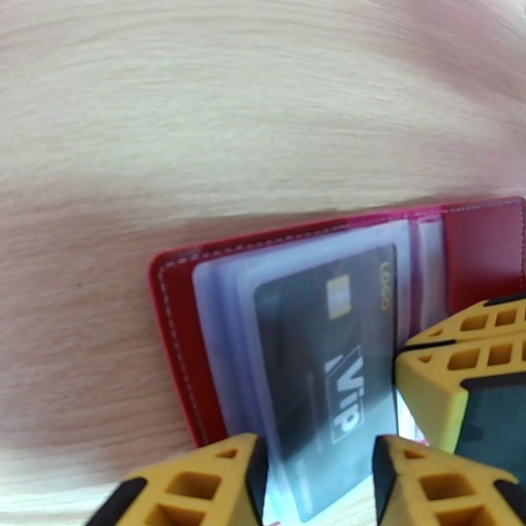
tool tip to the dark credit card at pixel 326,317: 3.7 cm.
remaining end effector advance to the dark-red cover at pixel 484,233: 7.4 cm.
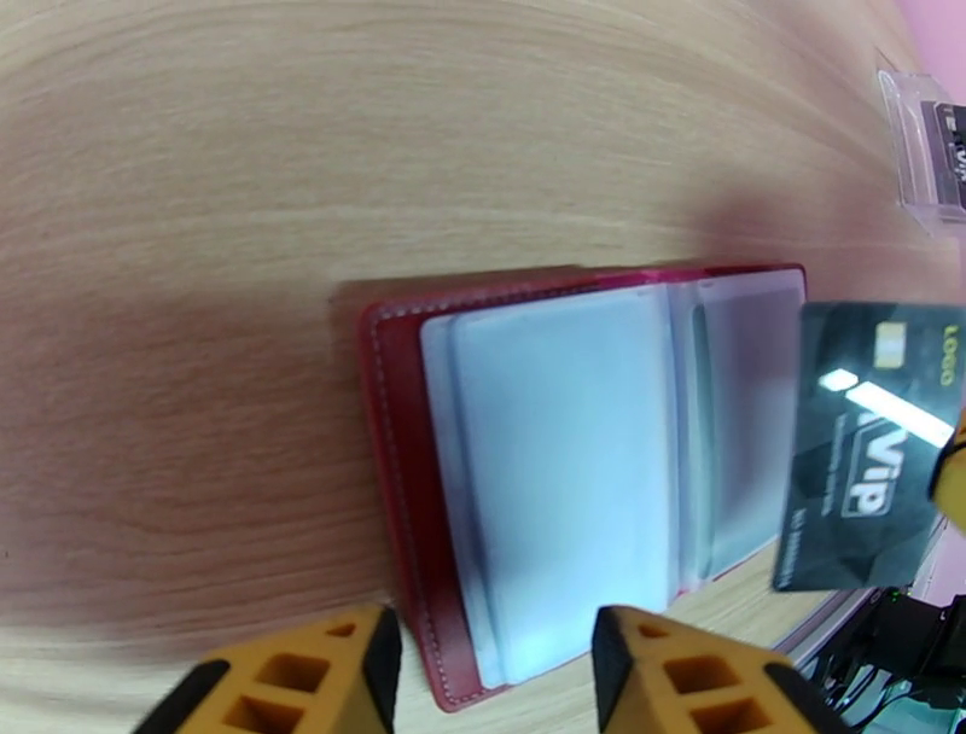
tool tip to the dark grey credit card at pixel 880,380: 11.1 cm.
